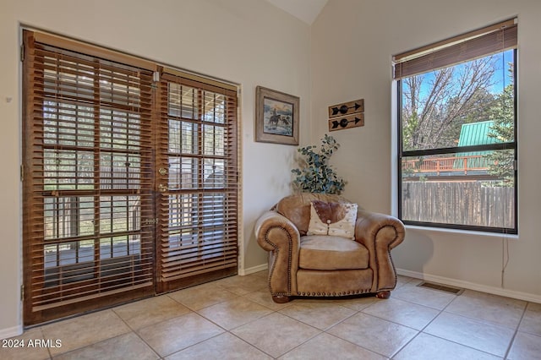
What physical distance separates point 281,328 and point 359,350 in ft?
1.75

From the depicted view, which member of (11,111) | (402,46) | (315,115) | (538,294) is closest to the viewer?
(11,111)

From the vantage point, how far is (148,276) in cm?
262

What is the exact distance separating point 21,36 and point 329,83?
305 cm

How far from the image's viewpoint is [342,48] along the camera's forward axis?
12.1 feet

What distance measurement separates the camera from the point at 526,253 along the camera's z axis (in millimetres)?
2525

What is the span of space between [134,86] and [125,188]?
33.9 inches

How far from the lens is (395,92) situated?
3324 mm

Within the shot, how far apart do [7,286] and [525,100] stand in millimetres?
4144

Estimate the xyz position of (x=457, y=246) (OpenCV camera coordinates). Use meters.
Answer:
(1.78, 0.63, 2.86)

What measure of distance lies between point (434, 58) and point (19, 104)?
140 inches

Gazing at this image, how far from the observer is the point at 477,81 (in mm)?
2875

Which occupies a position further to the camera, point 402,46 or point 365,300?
point 402,46

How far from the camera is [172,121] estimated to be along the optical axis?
276 cm

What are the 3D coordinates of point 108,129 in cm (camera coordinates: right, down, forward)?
(-129, -40, 240)

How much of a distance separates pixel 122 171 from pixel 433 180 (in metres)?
2.96

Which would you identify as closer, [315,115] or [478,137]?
[478,137]

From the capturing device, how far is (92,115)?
2324 millimetres

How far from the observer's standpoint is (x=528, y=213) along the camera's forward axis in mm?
2508

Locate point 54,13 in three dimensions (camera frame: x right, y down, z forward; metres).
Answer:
(-1.55, -1.19, 2.16)

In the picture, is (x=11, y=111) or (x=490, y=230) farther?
(x=490, y=230)

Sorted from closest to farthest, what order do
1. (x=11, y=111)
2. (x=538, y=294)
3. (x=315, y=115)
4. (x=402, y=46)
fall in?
(x=11, y=111) → (x=538, y=294) → (x=402, y=46) → (x=315, y=115)

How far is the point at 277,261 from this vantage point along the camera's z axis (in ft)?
8.12
